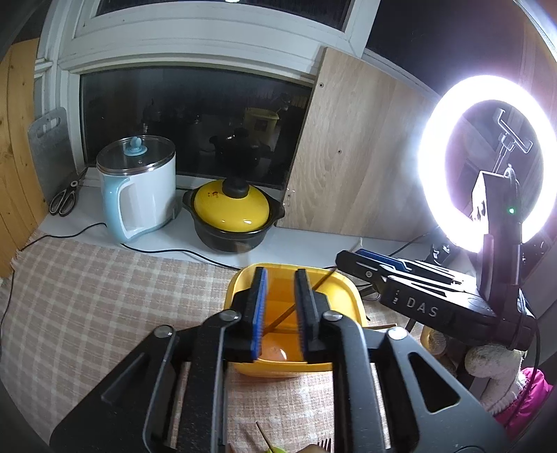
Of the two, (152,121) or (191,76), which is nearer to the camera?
(191,76)

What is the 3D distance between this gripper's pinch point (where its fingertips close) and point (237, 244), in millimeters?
256

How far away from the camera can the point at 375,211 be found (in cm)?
51.9

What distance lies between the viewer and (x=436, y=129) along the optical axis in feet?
0.633

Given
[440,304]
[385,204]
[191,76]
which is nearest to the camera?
[440,304]

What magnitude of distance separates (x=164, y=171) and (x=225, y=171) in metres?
0.217

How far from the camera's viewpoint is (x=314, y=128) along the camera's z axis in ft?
1.268

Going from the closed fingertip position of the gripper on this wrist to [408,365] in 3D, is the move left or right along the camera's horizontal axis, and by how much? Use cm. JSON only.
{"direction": "right", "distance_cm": 4.2}

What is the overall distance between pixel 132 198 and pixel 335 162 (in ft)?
1.307

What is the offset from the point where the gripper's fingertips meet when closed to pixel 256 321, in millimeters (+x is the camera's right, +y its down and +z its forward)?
(-9, 6, -51)

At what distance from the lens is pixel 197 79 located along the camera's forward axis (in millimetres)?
376

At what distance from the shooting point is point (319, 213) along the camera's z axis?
497mm

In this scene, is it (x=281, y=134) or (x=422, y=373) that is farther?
(x=281, y=134)

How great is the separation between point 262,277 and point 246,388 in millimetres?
228

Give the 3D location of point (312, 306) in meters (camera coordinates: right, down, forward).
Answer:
(0.015, 0.038, 0.087)

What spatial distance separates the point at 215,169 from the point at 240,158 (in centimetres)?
7.2

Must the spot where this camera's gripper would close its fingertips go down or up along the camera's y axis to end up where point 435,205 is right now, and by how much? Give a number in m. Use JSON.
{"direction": "up", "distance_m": 0.055}

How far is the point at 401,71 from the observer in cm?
37.5

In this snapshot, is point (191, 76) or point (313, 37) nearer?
point (313, 37)

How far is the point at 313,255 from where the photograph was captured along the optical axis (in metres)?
0.460

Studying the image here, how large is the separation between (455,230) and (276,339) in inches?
12.02

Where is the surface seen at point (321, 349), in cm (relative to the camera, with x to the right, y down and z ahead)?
(1.5, 4.7, 6.7)

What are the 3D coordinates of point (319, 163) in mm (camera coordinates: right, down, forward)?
(83, -118, 429)

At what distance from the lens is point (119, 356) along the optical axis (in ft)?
0.620

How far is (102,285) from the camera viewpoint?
10.11 inches

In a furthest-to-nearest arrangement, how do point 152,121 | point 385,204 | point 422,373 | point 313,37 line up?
point 385,204, point 152,121, point 313,37, point 422,373

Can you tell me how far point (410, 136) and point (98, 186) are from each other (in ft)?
2.673
